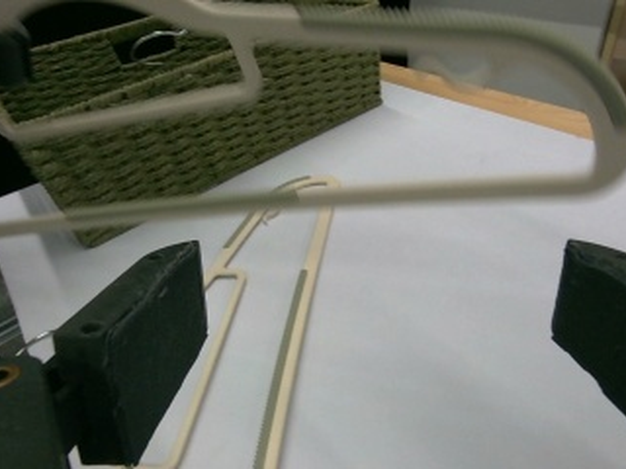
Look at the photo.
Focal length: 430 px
Q1. Looking at this photo, what's the depth of the surface at (540, 143)?
a: 282 millimeters
b: 412 millimeters
A1. b: 412 millimeters

Q2. If you measured from the camera, how much farther would the surface at (466, 88) be than the surface at (57, 184)?
a: 212 millimeters
b: 124 millimeters
A2. a: 212 millimeters

Q3. how much further is the surface at (202, 243) than the surface at (368, 393) from the cam
a: 134 millimeters
b: 88 millimeters
c: 58 millimeters
d: 205 millimeters
A3. a: 134 millimeters

